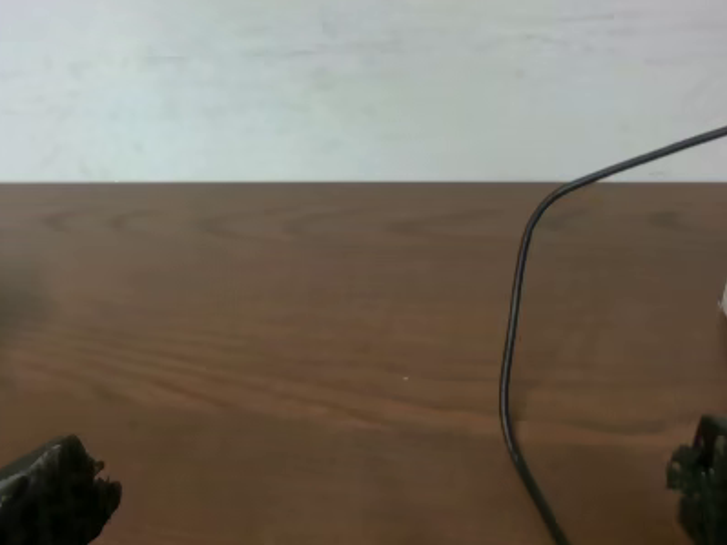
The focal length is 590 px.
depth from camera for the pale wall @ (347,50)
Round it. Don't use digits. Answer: twenty-three inches
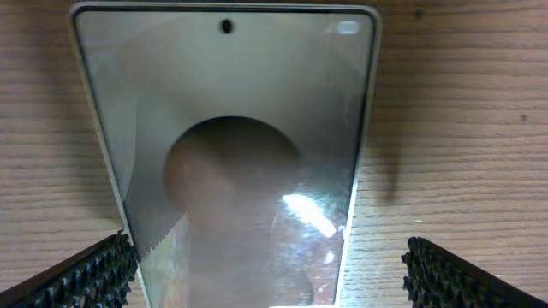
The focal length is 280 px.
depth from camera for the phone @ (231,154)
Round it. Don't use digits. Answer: three inches
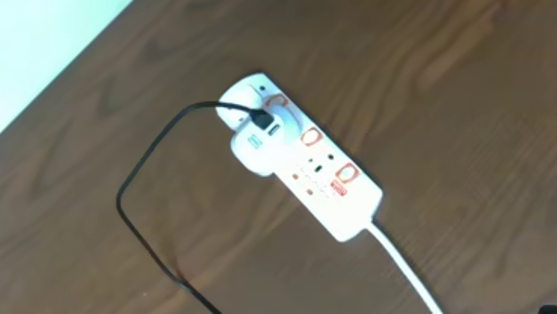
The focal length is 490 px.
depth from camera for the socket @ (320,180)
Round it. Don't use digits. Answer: nineteen inches
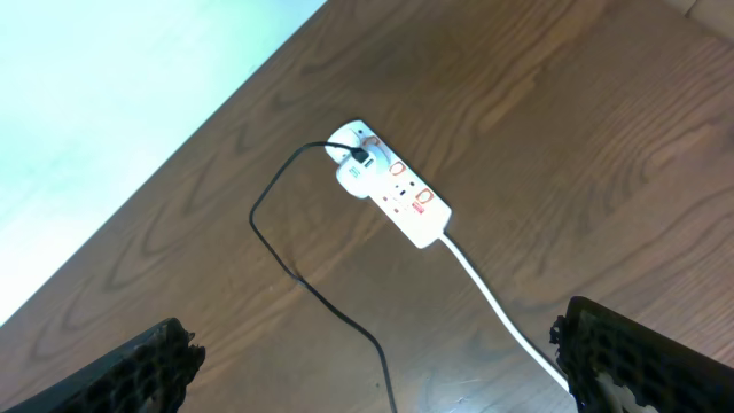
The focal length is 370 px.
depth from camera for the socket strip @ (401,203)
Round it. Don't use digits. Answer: nineteen inches
